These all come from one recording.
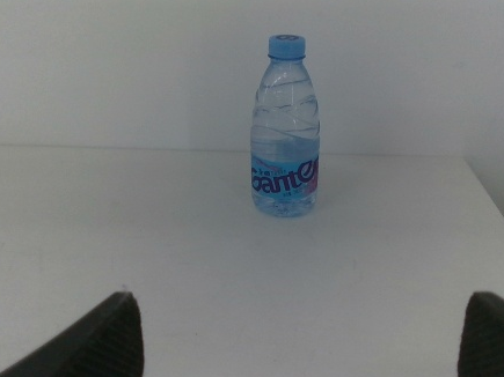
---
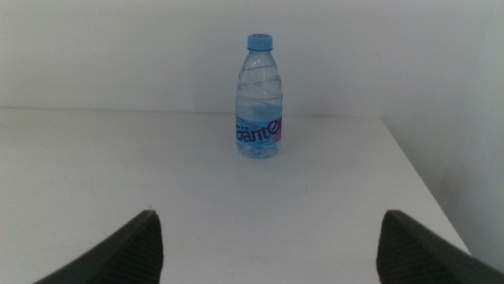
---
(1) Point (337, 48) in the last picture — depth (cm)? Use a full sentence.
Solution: The range from the camera to point (337, 48) in the last picture is 59.0 cm.
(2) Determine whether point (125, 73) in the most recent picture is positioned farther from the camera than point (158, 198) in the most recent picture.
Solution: Yes
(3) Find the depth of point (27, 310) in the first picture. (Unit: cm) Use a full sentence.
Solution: The camera is separated from point (27, 310) in the first picture by 38.8 cm.
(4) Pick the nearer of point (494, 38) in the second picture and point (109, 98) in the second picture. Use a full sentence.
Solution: The nearer to the camera, of point (494, 38) in the second picture and point (109, 98) in the second picture, is point (494, 38) in the second picture.
